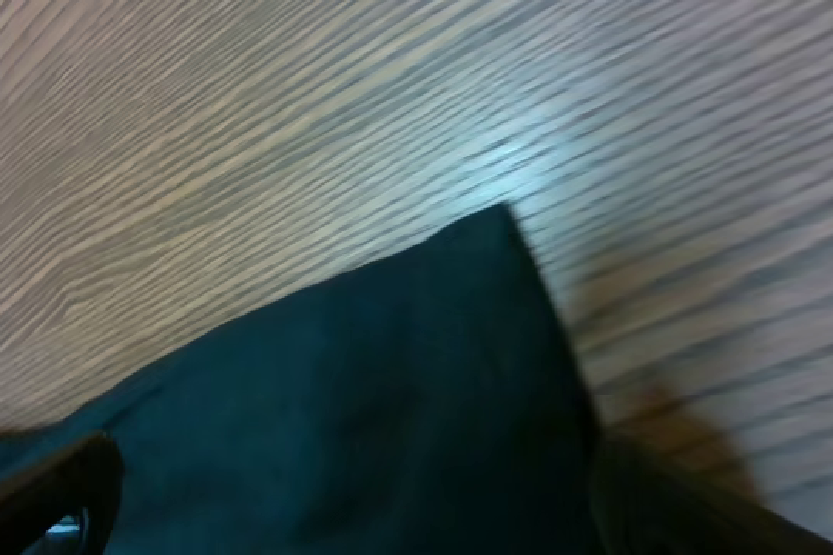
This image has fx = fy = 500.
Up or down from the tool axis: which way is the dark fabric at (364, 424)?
down
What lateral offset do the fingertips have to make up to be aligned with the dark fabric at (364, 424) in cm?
0.3cm right
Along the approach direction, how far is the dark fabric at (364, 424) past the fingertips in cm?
6.3cm
